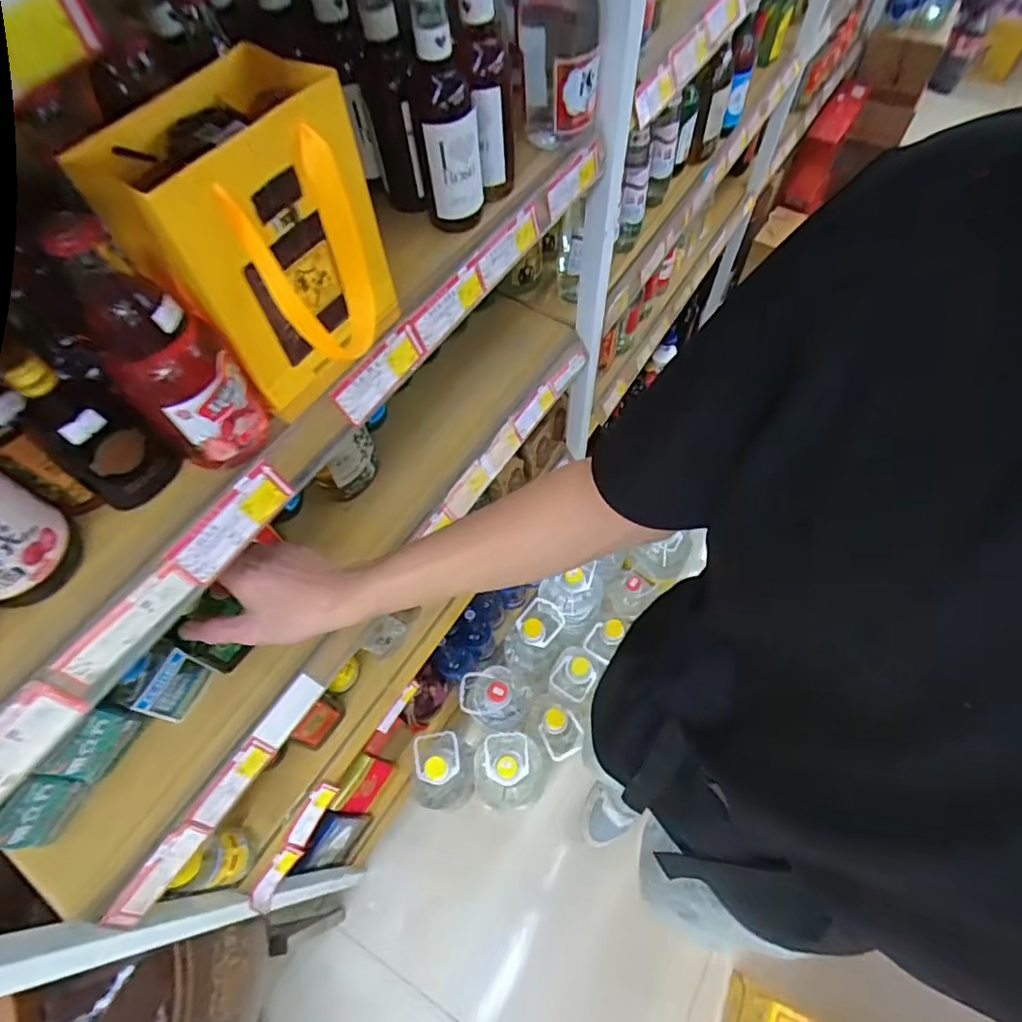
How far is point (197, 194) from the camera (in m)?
0.337
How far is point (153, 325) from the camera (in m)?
0.341
